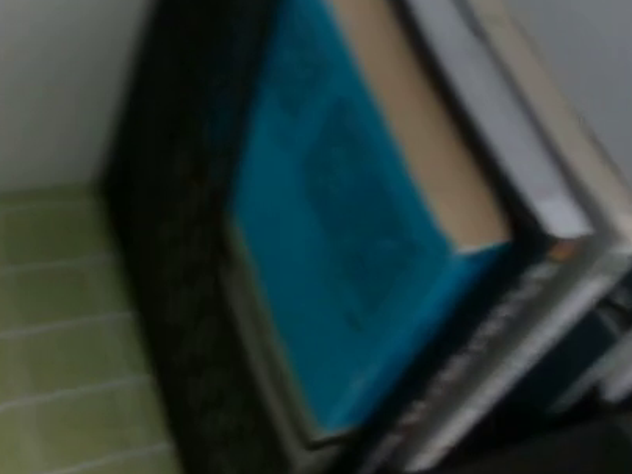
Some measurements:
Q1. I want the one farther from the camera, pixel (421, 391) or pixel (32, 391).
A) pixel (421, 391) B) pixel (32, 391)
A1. B

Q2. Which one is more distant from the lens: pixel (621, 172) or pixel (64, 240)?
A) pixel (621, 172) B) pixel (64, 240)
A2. B

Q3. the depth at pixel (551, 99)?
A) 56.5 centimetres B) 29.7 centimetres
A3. B

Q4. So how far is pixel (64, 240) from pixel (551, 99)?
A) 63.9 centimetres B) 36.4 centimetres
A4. B

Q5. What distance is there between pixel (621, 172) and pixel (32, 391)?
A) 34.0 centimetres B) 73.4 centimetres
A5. A

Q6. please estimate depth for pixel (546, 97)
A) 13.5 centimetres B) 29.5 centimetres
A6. B

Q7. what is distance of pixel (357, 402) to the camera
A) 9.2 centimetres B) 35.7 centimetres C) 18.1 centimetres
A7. B

